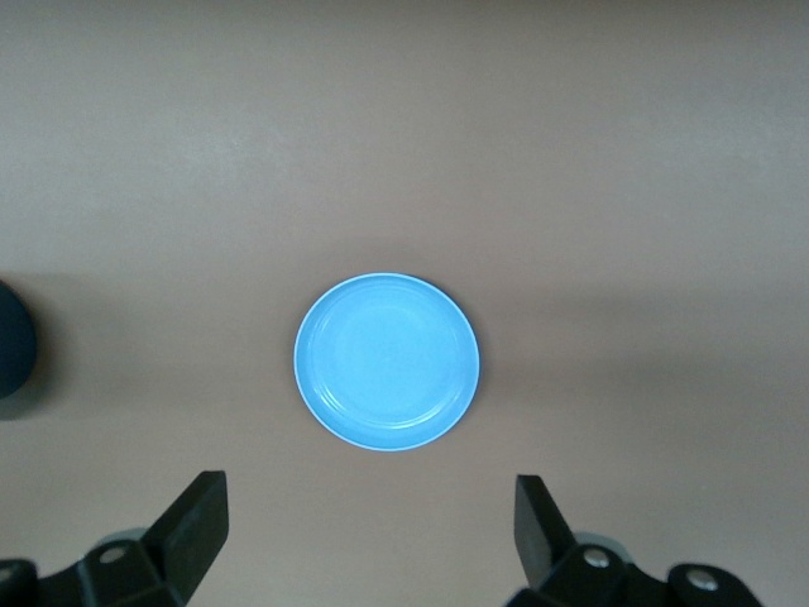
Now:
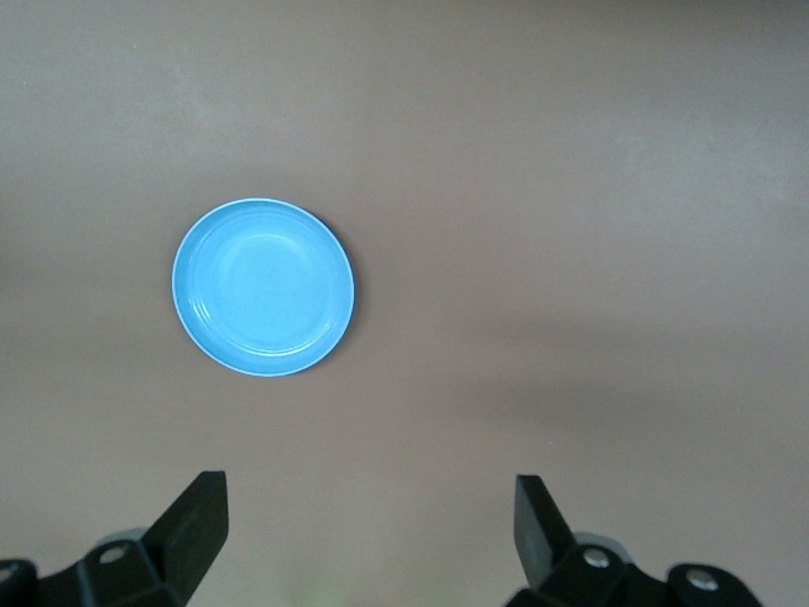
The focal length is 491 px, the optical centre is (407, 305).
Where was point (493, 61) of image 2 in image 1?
[597, 95]
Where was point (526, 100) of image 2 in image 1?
[637, 130]
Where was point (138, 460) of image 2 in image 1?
[276, 545]
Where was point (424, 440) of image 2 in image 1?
[566, 498]
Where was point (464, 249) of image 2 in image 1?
[588, 294]
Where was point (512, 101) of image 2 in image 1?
[622, 133]
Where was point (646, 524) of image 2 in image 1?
out of view
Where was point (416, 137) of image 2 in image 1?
[524, 186]
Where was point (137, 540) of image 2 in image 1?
on the gripper
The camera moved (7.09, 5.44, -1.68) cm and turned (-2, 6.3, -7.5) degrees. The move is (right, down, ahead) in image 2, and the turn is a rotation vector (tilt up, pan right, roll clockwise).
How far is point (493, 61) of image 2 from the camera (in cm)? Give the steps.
Same point in image 1: (597, 95)
Lens distortion: small
With the camera's turn undone = (597, 95) rotated by (2, -6.3, 7.5) degrees = (565, 106)
Parallax in x = 565 - 493 = 72 px
Pixels from centre = 565 - 407 = 158 px
Depth = (focal length · move right - pixels from centre · move ahead) / parallax = (491 · 7.09 - 158 · (-1.68)) / 72 = (3481.19 - (-265.44)) / 72 = 3746.63 / 72 = 52.0 cm
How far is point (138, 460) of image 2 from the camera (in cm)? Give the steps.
Same point in image 1: (276, 545)
Lens distortion: small
With the camera's turn undone = (276, 545) rotated by (2, -6.3, 7.5) degrees = (189, 510)
Parallax in x = 189 - 138 = 51 px
Pixels from centre = 189 - 407 = -218 px
Depth = (focal length · move right - pixels from centre · move ahead) / parallax = (491 · 7.09 - (-218) · (-1.68)) / 51 = (3481.19 - 366.24) / 51 = 3114.95 / 51 = 61.1 cm
